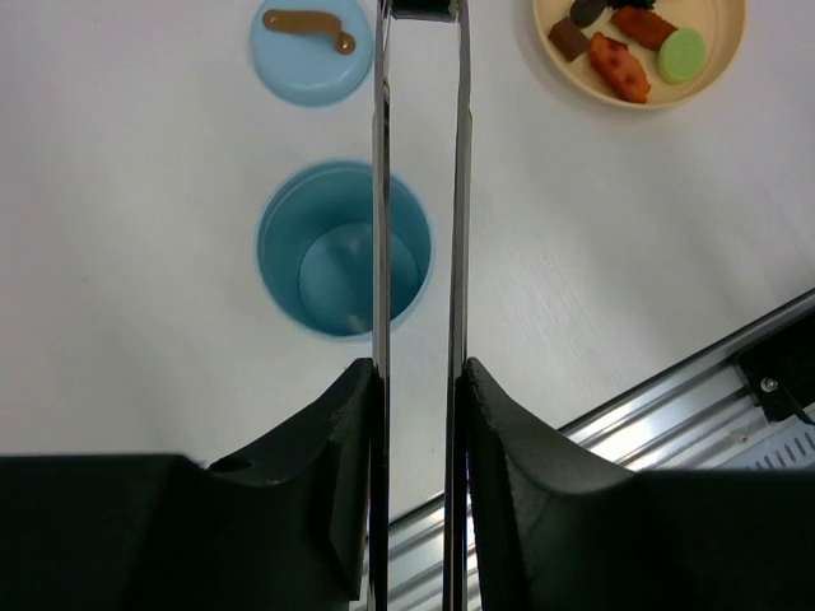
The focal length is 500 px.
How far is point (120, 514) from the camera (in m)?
0.033
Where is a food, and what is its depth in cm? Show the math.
Pixel: (613, 60)
Edge pixels: (594, 37), (646, 101)
Size in the image = √((646 − 594)² + (101 − 37)²) = 82 px
Real size ≈ 7.6 cm
Distance = focal length × real size ÷ size in the image = 500 × 7.6 ÷ 82 = 46.3 cm
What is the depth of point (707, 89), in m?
0.443
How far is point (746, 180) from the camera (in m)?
0.466
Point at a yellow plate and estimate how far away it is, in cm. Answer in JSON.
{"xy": [720, 19], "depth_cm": 46.6}
